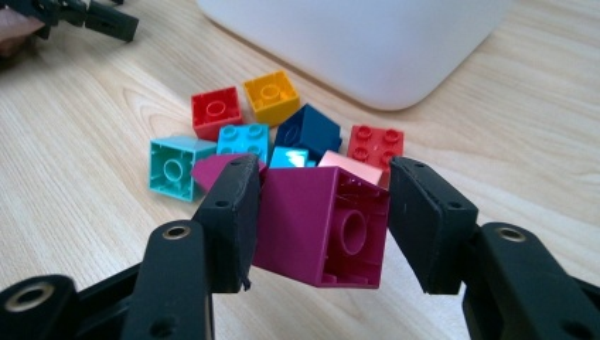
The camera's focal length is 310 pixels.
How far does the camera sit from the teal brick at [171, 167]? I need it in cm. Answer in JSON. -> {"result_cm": 18.7}
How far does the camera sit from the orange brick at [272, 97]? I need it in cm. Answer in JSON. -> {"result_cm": 20.8}
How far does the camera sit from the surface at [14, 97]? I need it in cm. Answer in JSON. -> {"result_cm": 26.2}
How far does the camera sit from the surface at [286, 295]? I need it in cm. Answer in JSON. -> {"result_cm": 15.8}
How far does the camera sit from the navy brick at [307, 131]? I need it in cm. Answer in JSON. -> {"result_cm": 17.9}
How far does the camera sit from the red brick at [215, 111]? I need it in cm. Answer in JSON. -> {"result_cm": 21.2}
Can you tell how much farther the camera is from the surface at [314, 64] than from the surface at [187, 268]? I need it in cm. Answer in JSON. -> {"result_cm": 16.2}
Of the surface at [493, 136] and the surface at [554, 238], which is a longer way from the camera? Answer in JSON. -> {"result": "surface at [493, 136]"}
